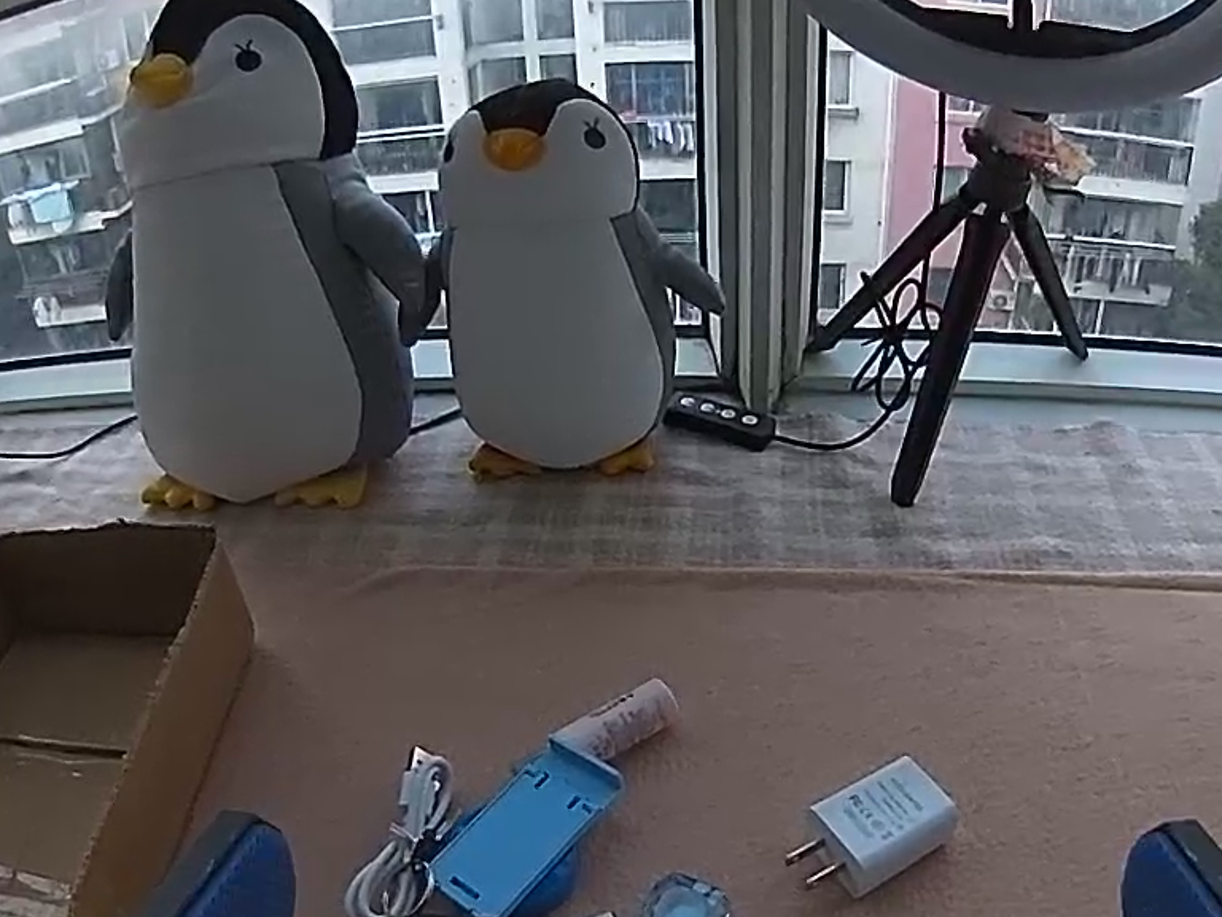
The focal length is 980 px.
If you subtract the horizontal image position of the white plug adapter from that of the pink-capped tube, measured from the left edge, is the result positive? No.
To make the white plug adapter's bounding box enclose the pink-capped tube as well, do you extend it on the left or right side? Left.
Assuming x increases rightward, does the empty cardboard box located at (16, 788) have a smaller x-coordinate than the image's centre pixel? Yes.
